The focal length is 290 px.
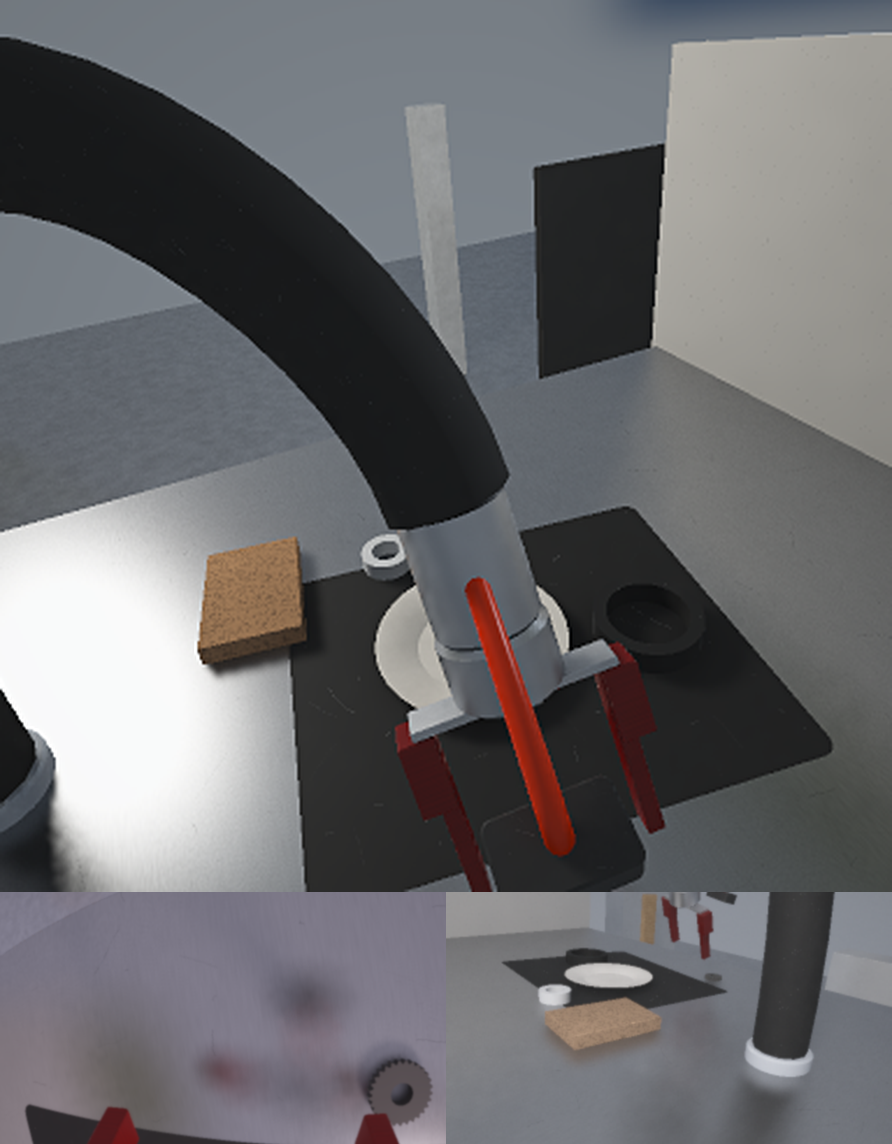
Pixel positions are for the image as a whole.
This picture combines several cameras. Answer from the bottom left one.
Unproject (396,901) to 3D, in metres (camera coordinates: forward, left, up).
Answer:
(0.141, -0.099, 0.073)

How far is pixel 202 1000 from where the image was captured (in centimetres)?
17.8

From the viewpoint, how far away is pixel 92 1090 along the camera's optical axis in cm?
21.0

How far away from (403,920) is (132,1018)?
182mm

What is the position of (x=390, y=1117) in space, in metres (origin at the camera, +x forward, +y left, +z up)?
(0.142, -0.096, -0.057)

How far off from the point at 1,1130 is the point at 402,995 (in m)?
0.416

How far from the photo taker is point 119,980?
0.641 ft

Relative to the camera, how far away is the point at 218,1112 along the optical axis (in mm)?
180

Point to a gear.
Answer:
[390, 1080]

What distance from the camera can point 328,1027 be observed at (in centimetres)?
15.8

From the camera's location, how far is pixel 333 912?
153 millimetres

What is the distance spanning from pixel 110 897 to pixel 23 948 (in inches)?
4.39

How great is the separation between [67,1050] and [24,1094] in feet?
0.290

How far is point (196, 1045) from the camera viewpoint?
7.14 inches

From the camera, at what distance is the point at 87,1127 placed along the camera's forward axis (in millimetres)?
215
